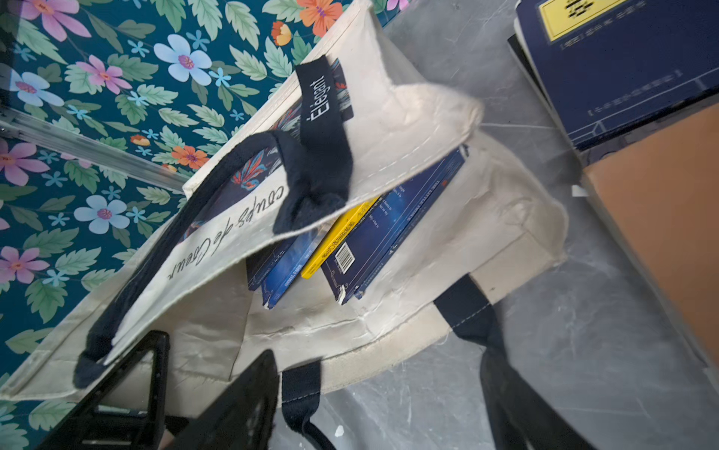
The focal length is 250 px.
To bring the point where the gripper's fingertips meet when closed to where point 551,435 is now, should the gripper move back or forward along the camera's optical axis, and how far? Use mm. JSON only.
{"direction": "back", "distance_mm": 34}

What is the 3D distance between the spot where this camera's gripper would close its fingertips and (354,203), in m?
0.06

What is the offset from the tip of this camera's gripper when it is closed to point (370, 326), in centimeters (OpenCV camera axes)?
(0.0, 5.1, 16.2)

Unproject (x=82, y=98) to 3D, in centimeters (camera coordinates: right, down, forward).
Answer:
(-57.4, -22.4, 50.1)

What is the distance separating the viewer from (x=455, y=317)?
0.21 meters

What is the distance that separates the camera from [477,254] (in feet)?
0.71

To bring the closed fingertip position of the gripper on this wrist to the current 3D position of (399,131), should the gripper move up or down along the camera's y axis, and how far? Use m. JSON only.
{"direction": "up", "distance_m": 0.094}

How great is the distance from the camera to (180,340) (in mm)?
239

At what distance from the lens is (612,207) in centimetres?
14.7

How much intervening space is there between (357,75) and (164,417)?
309 millimetres

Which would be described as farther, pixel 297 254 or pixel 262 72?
pixel 262 72

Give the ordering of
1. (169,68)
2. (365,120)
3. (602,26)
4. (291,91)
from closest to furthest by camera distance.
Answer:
(365,120), (602,26), (291,91), (169,68)

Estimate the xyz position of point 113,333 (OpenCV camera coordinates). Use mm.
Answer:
(-182, 75, 179)

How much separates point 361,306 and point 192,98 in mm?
552

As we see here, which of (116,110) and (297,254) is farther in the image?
(116,110)

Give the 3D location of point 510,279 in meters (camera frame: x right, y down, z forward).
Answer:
(0.110, 0.044, 0.196)

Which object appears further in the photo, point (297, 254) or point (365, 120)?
point (297, 254)

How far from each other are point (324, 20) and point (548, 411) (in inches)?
20.84

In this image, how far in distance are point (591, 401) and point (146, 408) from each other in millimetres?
328

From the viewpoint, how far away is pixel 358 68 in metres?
0.21

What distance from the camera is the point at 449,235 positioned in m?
0.24

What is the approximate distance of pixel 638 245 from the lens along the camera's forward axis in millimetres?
140

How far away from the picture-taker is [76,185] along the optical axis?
0.57 meters

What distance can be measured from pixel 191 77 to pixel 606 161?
63.9cm

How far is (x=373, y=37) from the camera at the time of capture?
0.692ft

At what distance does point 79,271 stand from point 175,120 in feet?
1.23

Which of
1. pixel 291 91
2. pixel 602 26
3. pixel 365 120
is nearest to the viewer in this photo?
pixel 365 120
